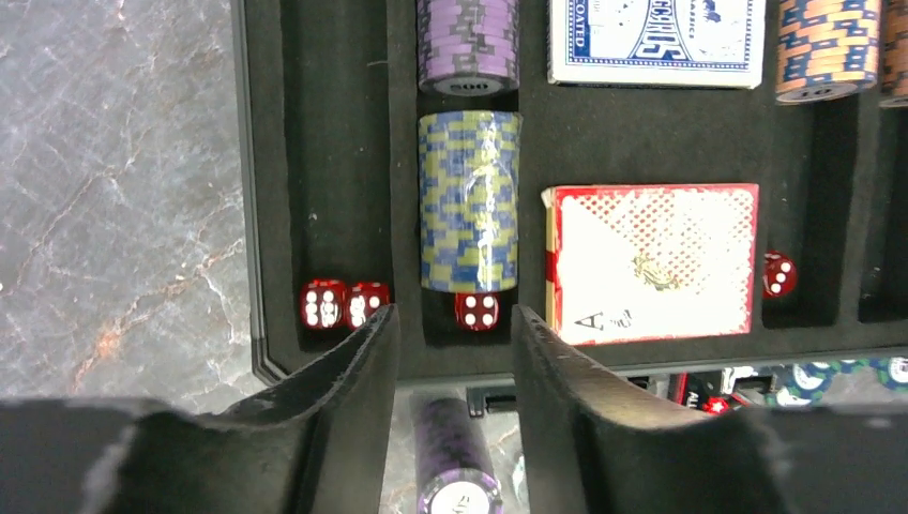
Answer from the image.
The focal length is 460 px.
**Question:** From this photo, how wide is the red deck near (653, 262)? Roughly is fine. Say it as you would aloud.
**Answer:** sixty-five millimetres

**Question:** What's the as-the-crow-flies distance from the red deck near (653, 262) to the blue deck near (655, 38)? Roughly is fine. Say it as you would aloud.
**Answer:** ninety millimetres

